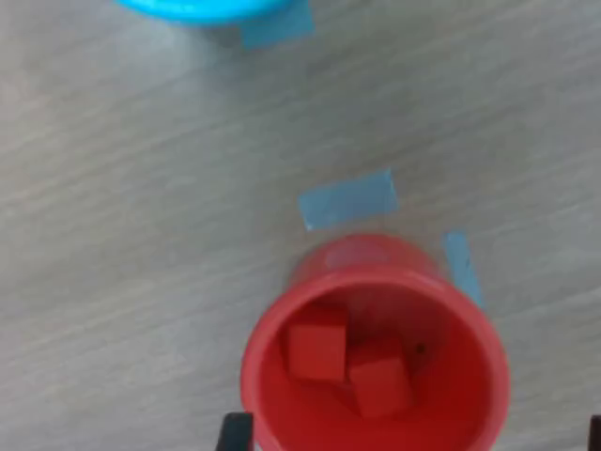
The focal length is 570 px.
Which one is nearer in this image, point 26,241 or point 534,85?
point 534,85

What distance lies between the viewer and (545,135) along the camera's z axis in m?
0.247

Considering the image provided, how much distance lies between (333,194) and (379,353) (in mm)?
74

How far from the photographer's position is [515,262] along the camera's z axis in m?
0.264

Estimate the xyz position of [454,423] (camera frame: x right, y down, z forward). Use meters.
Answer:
(0.061, 0.077, 0.227)

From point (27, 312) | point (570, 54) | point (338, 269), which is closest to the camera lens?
point (338, 269)

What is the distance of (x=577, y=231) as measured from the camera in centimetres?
25.8

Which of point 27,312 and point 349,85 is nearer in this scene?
point 349,85

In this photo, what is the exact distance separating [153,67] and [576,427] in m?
0.263

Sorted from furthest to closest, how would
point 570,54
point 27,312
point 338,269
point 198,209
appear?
point 27,312 → point 198,209 → point 570,54 → point 338,269

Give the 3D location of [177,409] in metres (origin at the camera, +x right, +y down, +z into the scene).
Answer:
(-0.064, 0.095, 0.301)

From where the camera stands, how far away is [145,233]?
0.275 m

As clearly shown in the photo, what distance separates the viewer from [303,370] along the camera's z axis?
25.3 centimetres

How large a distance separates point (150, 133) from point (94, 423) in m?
0.159

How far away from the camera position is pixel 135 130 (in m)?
0.261

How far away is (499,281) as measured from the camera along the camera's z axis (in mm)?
267

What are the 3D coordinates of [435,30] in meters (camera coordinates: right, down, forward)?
(0.056, -0.081, 0.239)

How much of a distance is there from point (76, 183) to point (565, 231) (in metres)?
0.224

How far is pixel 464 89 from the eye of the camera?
0.801 ft

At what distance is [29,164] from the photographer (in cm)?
26.9

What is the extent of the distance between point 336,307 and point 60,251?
0.447ft

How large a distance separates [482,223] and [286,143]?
95 millimetres
